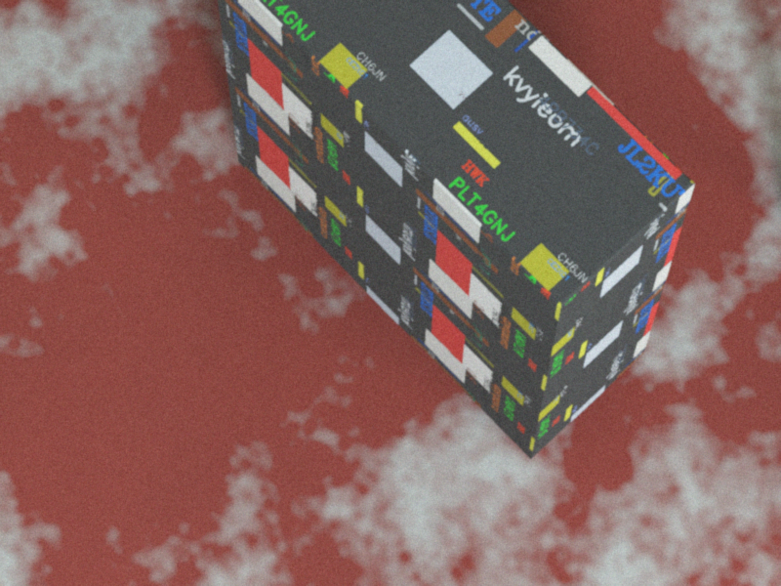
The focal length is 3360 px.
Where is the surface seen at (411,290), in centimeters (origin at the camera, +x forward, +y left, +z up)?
(120.7, -0.8, 0.1)

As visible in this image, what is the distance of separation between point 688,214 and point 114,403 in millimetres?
230

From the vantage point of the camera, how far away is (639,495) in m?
1.25

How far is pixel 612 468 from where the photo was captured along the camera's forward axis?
4.121 ft

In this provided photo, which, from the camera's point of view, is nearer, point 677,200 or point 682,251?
point 677,200

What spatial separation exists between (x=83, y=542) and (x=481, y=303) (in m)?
0.20

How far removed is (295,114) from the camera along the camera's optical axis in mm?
1151

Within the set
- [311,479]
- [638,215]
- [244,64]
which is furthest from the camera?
[311,479]

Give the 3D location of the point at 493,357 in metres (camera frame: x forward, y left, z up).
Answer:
(1.180, -0.036, -0.023)

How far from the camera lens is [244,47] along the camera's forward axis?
1138 mm

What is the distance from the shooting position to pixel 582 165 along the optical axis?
41.84 inches

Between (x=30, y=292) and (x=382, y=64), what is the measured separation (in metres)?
0.25

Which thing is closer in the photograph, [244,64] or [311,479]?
[244,64]

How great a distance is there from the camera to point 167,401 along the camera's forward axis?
1.26 metres

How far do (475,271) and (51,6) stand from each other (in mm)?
275

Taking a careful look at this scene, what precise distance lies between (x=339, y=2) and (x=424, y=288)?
146 millimetres

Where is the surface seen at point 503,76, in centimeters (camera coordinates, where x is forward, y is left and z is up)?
(107.1, -3.6, 6.9)

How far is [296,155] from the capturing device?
1.20m

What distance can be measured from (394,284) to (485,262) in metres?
0.14

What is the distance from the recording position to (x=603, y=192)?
3.479ft

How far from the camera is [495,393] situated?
1.22 m

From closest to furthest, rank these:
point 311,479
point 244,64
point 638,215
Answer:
point 638,215, point 244,64, point 311,479
